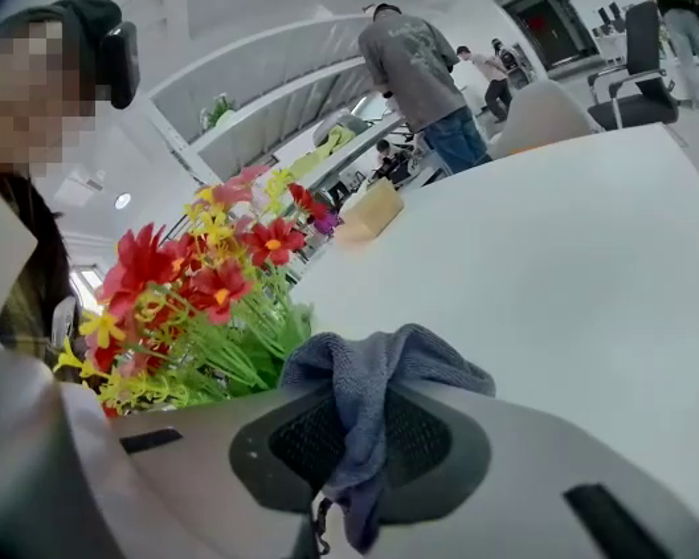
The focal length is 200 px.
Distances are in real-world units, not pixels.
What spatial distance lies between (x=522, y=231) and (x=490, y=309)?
0.314ft

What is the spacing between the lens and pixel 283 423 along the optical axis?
6.3 centimetres

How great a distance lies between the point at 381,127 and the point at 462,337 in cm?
120.0

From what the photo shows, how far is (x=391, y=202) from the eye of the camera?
42.8 centimetres

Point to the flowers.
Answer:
(191,302)

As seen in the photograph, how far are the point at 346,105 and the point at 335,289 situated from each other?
1.886 metres

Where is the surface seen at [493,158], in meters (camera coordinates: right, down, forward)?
(0.632, -0.545, 0.684)

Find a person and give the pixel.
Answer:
(416, 69)

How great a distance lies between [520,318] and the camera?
0.361 ft

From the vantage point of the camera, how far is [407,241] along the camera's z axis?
1.029 feet

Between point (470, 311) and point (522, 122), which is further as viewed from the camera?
point (522, 122)

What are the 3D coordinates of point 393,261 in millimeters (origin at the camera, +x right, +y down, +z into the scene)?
(68, -27, 299)

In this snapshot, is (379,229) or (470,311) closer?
(470,311)

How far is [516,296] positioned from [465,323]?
0.151ft

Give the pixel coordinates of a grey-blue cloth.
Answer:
[376,376]

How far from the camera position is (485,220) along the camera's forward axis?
20.8cm

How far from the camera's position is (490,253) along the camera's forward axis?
0.559ft

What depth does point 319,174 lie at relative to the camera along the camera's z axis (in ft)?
2.756

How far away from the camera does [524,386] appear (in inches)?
3.25

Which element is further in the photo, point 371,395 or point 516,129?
point 516,129
